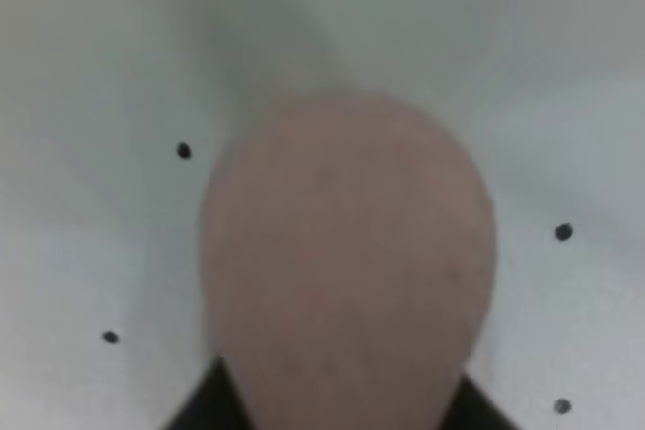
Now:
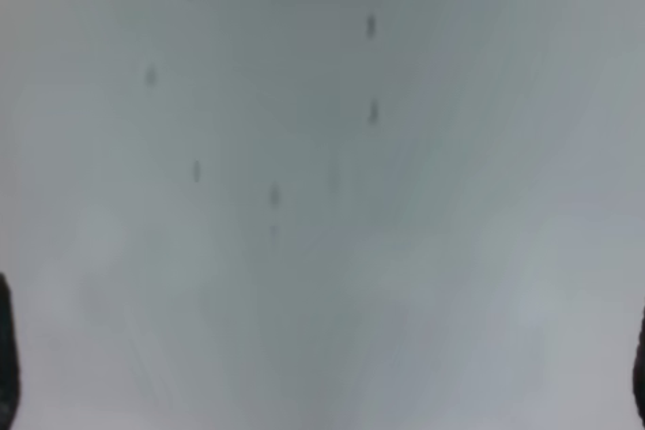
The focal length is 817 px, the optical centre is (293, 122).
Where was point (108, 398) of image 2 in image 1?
out of view
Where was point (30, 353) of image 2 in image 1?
out of view
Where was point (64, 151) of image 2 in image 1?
out of view
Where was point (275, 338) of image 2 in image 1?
out of view
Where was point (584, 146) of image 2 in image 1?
out of view
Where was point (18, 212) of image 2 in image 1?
out of view
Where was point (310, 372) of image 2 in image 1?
out of view
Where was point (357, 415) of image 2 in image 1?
out of view
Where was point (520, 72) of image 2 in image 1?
out of view
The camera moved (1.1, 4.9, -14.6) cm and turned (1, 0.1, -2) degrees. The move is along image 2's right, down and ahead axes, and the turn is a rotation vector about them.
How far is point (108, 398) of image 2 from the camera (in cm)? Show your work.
Same point in image 1: out of view, so can't triangulate
Depth by eye ≈ 30.3 cm
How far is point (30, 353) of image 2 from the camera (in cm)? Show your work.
Same point in image 1: out of view, so can't triangulate
Depth by eye ≈ 30.1 cm
